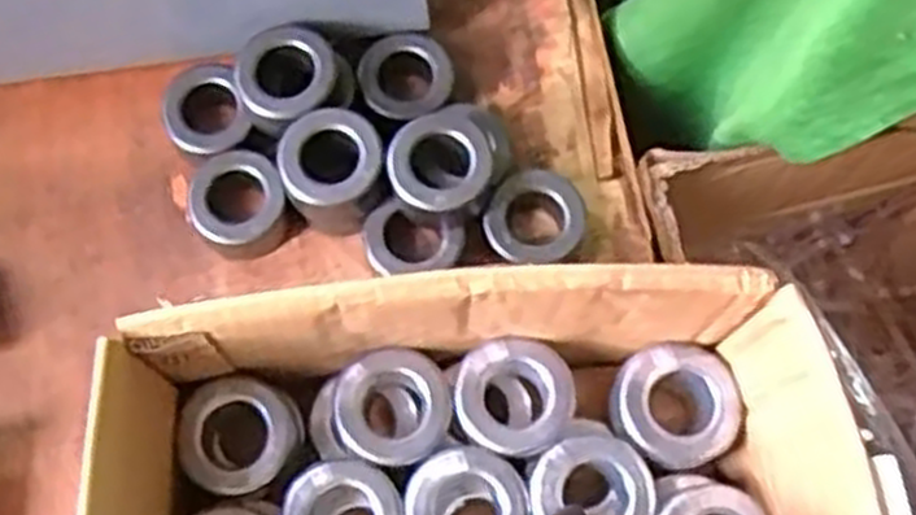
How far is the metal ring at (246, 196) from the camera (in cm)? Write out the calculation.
Endpoints: (240, 148), (240, 256)
Physical span ≈ 6.7 cm
Span in pixels = 256 − 148 = 108 px
Focal length ≈ 1040 px
Distance from the camera = focal length × physical span / span in pixels = 1040 × 6.7 / 108 = 64.5 cm
